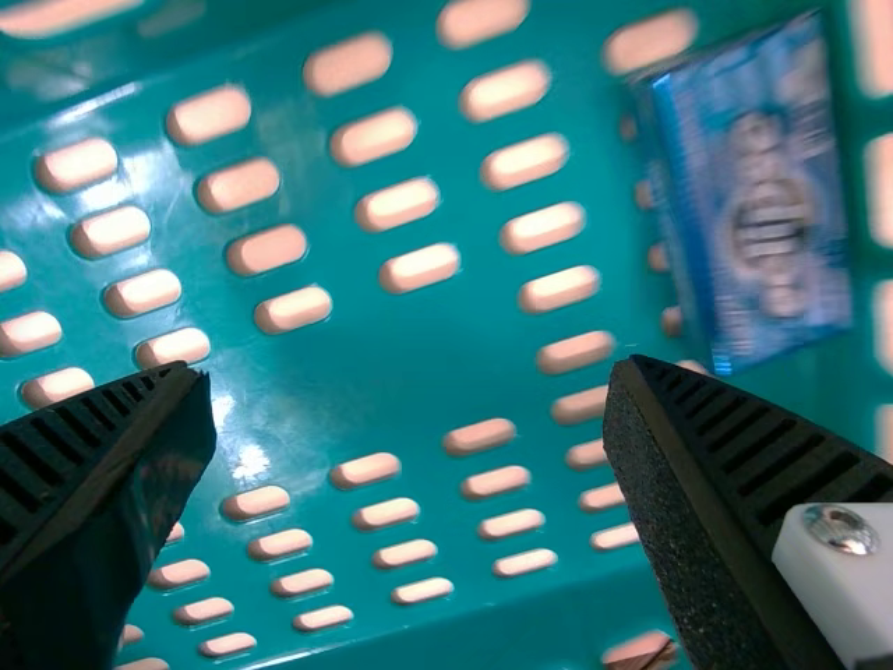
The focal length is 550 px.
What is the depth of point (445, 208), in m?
0.149
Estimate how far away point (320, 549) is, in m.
0.186
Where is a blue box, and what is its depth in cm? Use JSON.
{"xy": [736, 124], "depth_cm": 12.3}
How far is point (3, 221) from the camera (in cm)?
14.5
